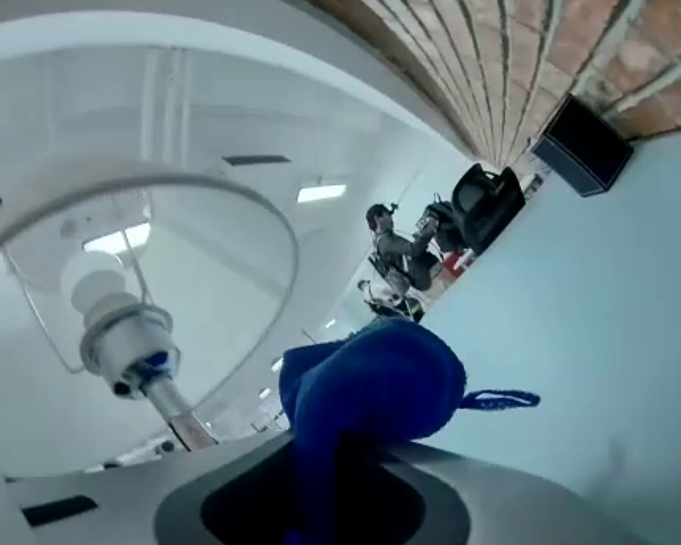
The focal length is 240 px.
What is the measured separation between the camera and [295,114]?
2.681m

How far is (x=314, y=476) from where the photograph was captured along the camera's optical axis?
0.244ft

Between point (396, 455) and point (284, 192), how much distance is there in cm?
333.2

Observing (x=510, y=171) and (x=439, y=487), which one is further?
(x=510, y=171)

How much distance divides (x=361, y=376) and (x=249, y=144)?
3032 mm

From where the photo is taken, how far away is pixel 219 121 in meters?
2.012

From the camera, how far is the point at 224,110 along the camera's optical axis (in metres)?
1.956

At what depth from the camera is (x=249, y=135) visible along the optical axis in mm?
2426

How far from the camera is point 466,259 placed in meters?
1.653

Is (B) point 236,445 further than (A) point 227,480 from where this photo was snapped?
Yes

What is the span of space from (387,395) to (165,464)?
90 mm

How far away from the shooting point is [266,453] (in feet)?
0.216

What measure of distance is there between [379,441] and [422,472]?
3.1cm

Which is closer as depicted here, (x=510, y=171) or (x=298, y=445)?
(x=298, y=445)

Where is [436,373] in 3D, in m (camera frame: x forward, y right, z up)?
(0.103, 0.046, -0.046)

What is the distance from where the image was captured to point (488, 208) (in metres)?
0.966

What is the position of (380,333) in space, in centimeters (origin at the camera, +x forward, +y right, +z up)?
(10.7, 1.9, -2.8)

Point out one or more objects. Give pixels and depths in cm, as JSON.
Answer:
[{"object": "cloth", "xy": [361, 387], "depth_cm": 9.3}]
